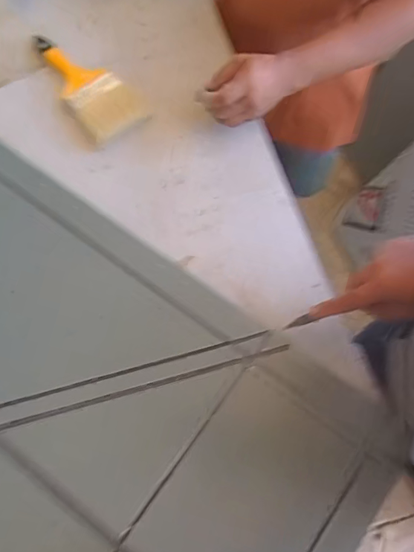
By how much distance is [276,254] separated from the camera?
586 mm

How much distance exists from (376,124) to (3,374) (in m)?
1.352

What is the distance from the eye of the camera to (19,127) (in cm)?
62.4

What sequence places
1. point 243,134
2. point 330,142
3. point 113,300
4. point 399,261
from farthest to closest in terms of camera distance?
point 330,142, point 243,134, point 113,300, point 399,261

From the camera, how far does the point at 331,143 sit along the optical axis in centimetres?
103.0

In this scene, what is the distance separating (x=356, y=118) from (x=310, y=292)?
596mm

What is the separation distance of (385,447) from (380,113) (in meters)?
1.177

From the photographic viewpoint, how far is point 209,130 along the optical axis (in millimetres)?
644

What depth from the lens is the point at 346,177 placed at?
168.9 centimetres

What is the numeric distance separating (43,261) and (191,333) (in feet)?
0.730

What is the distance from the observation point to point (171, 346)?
20.17 inches

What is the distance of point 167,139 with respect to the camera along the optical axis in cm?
63.8

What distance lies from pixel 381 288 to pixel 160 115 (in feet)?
1.360

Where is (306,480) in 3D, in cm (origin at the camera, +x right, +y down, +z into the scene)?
(13.2, 27.8, 53.2)

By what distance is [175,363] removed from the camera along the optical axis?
1.660ft

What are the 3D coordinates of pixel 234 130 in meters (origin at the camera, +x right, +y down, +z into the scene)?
(0.038, -0.215, 0.642)

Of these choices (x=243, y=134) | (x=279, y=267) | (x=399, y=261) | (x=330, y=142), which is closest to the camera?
(x=399, y=261)

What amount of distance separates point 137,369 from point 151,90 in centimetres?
43.6

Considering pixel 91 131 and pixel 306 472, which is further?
pixel 91 131

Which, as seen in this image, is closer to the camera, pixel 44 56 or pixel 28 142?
pixel 28 142

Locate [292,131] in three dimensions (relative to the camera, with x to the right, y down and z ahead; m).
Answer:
(0.192, -0.323, 0.980)

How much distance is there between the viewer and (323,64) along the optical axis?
605 mm

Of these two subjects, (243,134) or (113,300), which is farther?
(243,134)
